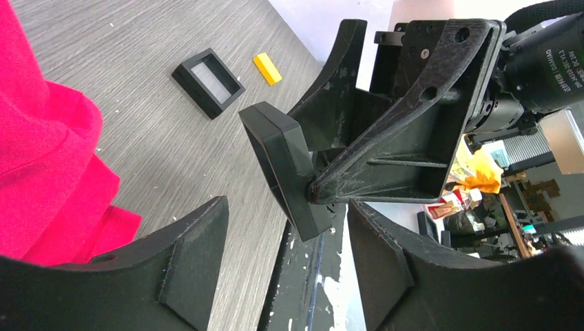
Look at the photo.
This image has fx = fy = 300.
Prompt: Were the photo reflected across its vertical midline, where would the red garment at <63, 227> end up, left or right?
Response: Right

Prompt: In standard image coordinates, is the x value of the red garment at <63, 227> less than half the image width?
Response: Yes

